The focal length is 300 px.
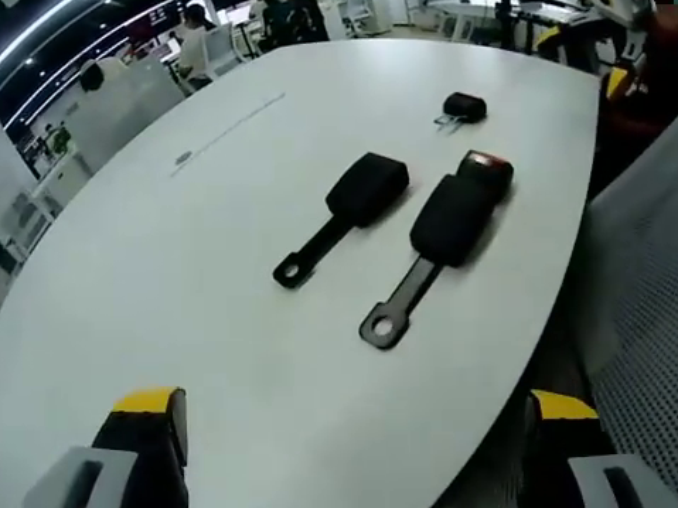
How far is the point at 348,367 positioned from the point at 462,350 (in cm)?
8.2

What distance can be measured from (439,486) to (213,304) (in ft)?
0.80

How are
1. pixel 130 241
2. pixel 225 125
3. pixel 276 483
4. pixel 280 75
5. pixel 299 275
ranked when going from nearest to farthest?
1. pixel 276 483
2. pixel 299 275
3. pixel 130 241
4. pixel 225 125
5. pixel 280 75

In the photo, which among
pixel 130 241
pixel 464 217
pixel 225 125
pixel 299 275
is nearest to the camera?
pixel 464 217

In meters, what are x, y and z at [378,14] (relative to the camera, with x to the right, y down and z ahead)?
(0.505, -3.203, 3.050)

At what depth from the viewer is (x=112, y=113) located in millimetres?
747

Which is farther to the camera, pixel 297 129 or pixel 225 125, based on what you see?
pixel 225 125

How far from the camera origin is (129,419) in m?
0.07

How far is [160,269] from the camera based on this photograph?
31.6cm

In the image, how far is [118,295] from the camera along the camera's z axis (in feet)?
1.02

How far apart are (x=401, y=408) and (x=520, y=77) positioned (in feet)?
1.89

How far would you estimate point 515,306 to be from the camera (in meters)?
0.20

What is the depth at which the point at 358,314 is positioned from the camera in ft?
0.75

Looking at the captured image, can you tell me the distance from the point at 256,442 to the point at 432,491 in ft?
0.42

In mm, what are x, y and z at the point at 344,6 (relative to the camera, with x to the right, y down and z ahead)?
(43, -3194, 2896)

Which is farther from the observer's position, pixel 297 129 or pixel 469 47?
pixel 469 47

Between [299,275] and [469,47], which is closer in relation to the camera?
[299,275]

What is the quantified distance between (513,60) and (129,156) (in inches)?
37.57

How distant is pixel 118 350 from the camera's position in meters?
0.26

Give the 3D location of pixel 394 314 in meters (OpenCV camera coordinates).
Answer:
(0.041, 0.045, 0.216)

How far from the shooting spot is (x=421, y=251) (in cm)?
22.7

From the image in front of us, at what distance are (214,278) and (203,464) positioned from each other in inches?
7.13

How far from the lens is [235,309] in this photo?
25.8 cm
